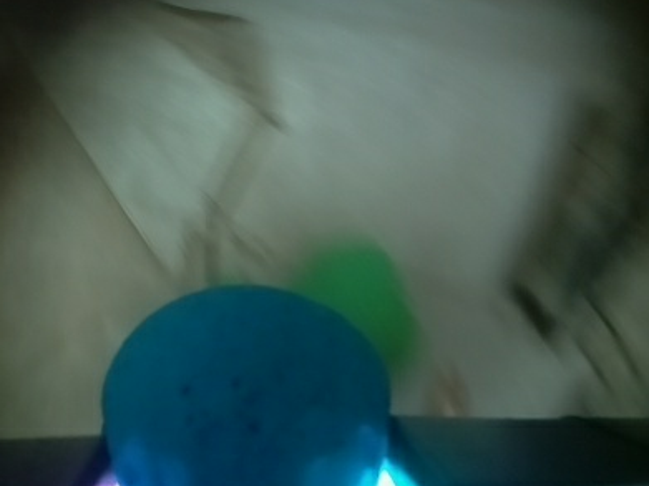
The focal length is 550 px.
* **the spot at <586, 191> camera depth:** 15 cm
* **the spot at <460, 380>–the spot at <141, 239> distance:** 9 cm
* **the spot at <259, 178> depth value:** 14 cm
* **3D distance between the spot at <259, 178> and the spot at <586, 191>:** 8 cm
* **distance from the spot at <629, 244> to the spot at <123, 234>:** 13 cm
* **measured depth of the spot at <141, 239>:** 14 cm
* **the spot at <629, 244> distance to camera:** 15 cm
